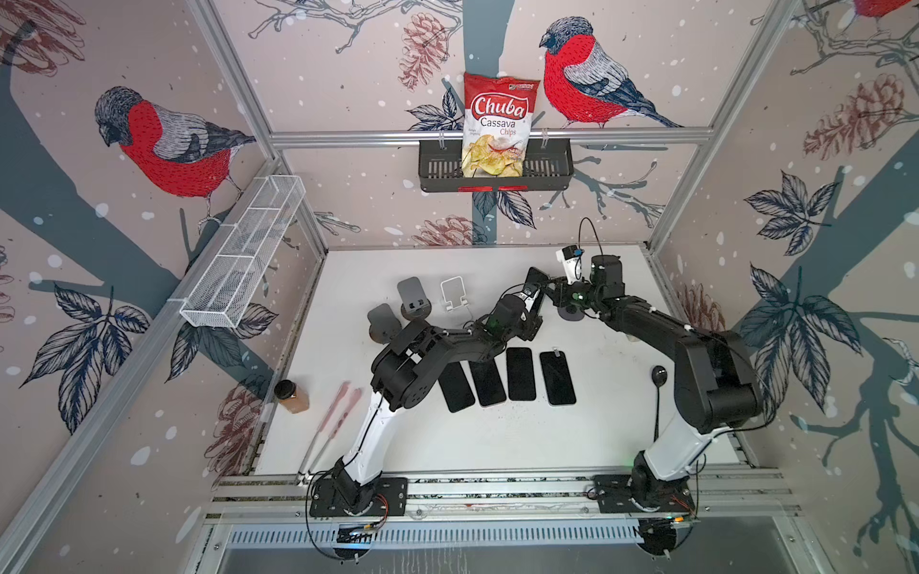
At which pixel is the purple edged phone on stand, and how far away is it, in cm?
(489, 389), 90.2 cm
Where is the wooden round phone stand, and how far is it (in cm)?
(415, 304), 101.1 cm
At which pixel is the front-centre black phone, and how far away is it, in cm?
(555, 369), 94.3 cm
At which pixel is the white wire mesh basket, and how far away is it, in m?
(218, 294), 0.715 m
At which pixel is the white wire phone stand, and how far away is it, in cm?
(453, 290), 99.7 cm
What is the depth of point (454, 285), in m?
0.998
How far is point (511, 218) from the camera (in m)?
1.205
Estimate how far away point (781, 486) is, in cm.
77.2
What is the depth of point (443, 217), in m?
1.193
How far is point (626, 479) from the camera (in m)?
0.760
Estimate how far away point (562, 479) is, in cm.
77.6
